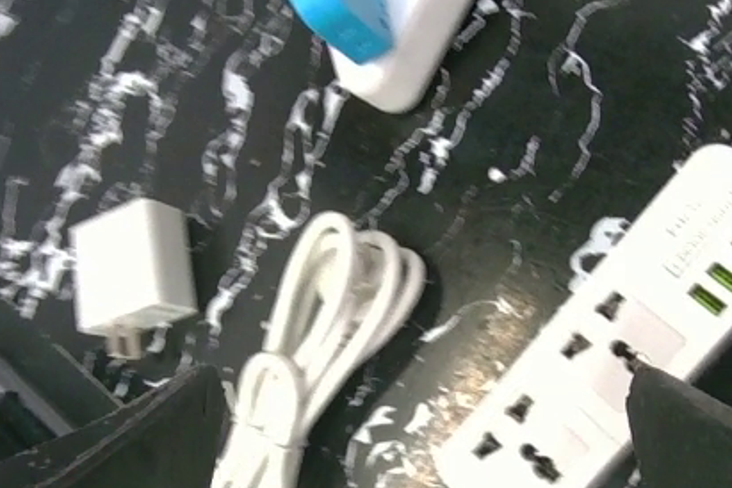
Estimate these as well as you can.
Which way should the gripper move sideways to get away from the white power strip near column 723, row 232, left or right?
Left
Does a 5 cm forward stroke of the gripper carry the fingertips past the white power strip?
No
